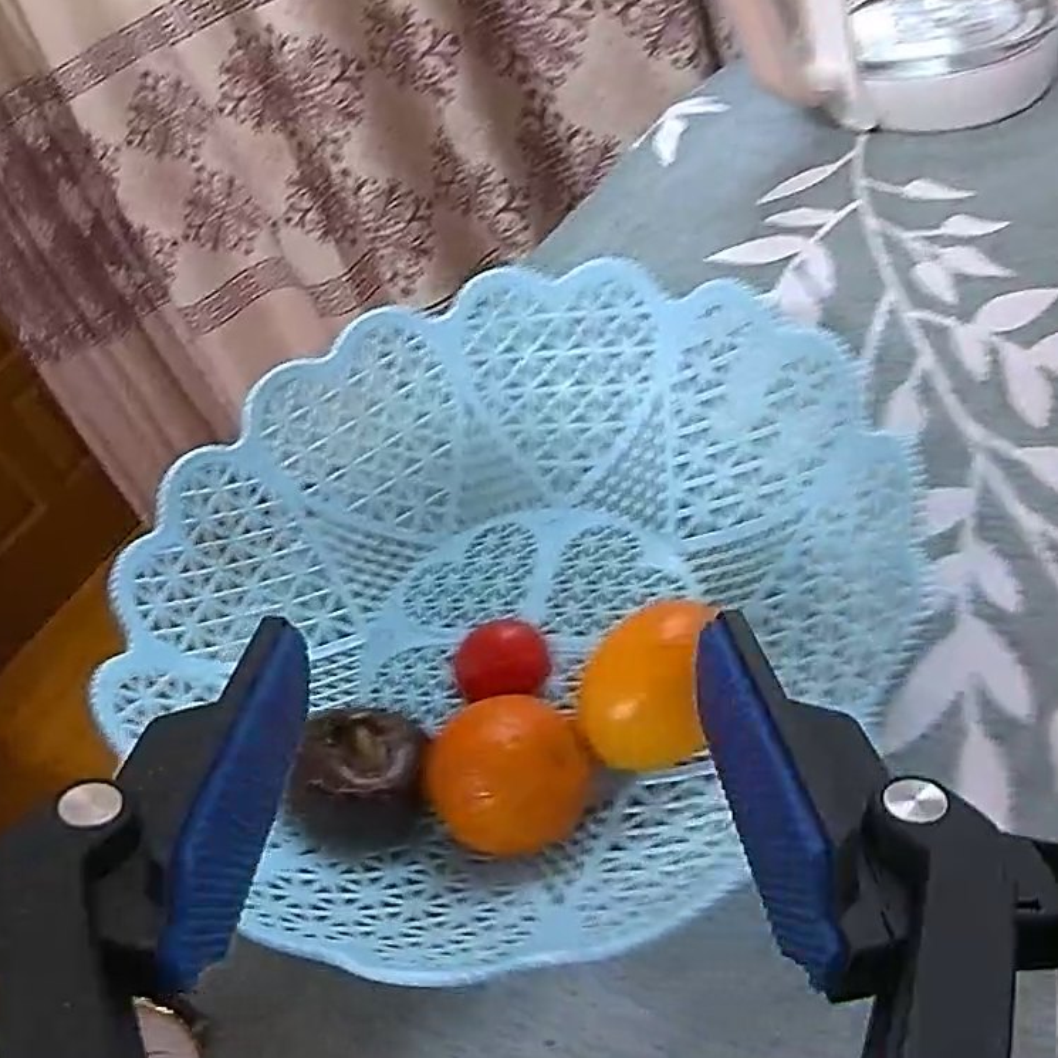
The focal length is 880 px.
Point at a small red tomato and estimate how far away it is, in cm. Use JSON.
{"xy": [504, 659], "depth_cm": 21.5}
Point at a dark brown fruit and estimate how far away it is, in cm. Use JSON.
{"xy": [355, 761], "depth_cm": 19.8}
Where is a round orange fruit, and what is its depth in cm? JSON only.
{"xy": [507, 776], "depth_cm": 18.3}
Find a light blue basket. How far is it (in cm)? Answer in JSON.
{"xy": [511, 411], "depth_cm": 29.4}
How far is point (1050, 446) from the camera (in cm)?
22.4
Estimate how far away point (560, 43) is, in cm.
67.3
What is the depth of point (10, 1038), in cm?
4.2
